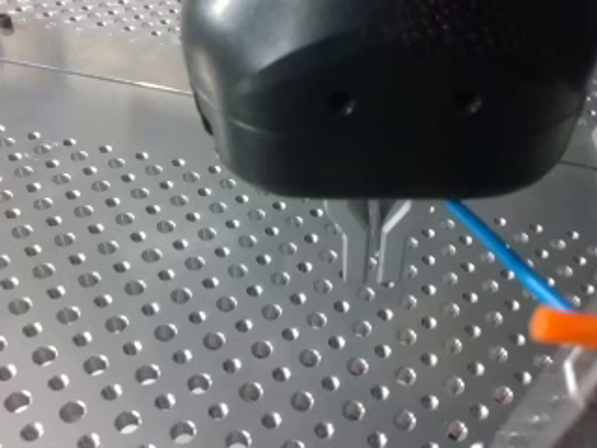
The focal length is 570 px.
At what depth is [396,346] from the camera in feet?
0.78

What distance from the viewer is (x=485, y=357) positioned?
0.24m

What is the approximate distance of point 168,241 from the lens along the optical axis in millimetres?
273

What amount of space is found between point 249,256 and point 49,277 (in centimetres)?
8.6

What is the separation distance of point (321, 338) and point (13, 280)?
0.439 ft

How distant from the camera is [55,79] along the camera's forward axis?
365 millimetres

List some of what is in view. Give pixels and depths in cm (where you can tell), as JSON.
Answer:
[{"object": "perforated desk", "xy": [116, 327], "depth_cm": 23.9}, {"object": "blue cable", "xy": [506, 260]}]

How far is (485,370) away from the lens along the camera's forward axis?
0.769 ft

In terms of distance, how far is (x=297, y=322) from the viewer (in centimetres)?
24.4

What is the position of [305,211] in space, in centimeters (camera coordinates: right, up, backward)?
(0.3, 0.6, -29.6)

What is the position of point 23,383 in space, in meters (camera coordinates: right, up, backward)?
(-0.101, -0.059, -0.214)

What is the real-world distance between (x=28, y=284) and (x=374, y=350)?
14.9cm

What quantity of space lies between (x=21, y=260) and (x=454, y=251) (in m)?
0.20

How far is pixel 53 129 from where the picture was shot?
0.33m

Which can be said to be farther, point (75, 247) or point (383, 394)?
point (75, 247)

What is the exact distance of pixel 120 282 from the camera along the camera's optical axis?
9.92 inches

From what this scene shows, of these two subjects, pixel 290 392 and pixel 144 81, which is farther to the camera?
pixel 144 81

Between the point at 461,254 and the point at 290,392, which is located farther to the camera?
the point at 461,254
